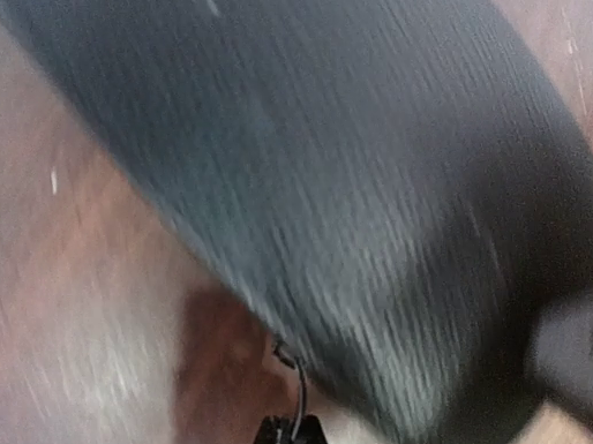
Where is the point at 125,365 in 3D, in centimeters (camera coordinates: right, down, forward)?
(-4.7, 3.9, 9.4)

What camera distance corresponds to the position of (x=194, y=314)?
98 mm

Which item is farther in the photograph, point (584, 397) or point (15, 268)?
point (15, 268)

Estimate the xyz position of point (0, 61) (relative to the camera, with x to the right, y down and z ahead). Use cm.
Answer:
(-8.9, -5.0, 8.7)

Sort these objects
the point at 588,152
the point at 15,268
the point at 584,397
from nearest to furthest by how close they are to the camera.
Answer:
the point at 584,397, the point at 15,268, the point at 588,152

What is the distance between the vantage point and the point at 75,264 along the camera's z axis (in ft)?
0.302

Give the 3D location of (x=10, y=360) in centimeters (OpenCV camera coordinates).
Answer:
(-8.4, 4.0, 8.8)

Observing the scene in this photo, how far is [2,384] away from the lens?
8.7cm

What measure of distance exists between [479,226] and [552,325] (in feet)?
0.126

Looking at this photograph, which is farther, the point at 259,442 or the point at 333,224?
the point at 333,224

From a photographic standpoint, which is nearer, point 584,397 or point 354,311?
point 584,397

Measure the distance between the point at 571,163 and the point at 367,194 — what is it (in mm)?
84

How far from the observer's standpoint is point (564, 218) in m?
0.115

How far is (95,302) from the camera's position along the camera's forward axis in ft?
0.305

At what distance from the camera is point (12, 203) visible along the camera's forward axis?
8.9cm

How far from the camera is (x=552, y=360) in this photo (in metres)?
0.075

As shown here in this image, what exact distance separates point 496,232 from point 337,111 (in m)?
0.062

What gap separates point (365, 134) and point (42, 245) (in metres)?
0.094

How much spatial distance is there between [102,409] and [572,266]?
16.1 cm

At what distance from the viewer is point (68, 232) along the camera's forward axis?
0.092 meters

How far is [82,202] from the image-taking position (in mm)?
93

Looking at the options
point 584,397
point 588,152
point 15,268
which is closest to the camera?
point 584,397

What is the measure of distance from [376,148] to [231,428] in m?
0.088
